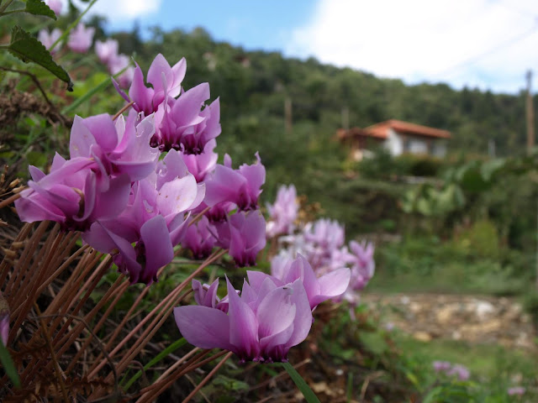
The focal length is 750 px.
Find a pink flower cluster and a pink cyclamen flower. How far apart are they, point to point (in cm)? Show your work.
Pink flower cluster: pixel (151, 184), depth ≈ 22.2 cm
Pink cyclamen flower: pixel (251, 321), depth ≈ 22.1 cm
Gap in the image plane ≈ 5.1 cm
Depth gap = 22.2 - 22.1 = 0.1 cm
Total distance = sqrt(gap in the image plane^2 + depth gap^2) = sqrt(5.1^2 + 0.1^2) = 5.1 cm
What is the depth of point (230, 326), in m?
0.221
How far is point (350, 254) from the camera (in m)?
0.252
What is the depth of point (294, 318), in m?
0.221
